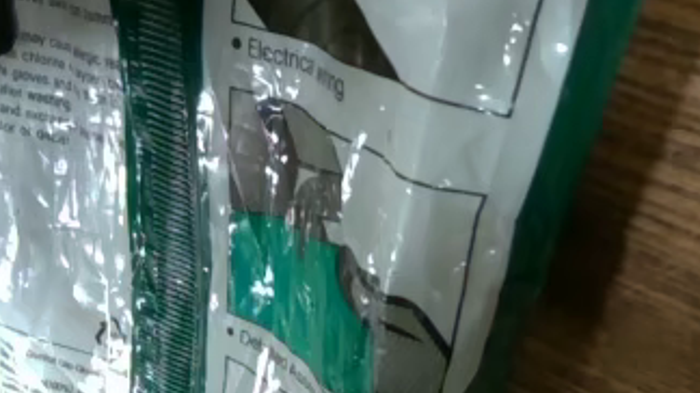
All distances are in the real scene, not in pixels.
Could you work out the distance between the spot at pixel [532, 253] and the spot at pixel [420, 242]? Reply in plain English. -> The vector from the spot at pixel [532, 253] to the spot at pixel [420, 242] has a length of 13 mm.
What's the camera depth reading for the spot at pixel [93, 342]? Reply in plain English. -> The spot at pixel [93, 342] appears at a camera distance of 143 mm.
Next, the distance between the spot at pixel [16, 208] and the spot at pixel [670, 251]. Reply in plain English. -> distance from the spot at pixel [16, 208] to the spot at pixel [670, 251] is roughly 121 mm
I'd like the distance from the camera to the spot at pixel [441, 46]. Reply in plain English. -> The distance from the camera to the spot at pixel [441, 46] is 72 mm.
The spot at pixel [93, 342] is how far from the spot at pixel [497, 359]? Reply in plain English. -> Measured point to point, the spot at pixel [497, 359] and the spot at pixel [93, 342] are 89 mm apart.
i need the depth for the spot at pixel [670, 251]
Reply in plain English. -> From the lens, the spot at pixel [670, 251] is about 84 mm away.
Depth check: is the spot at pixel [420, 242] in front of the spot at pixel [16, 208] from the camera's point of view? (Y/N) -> Y.
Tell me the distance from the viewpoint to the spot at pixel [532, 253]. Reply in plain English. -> From the lens, the spot at pixel [532, 253] is about 80 mm away.
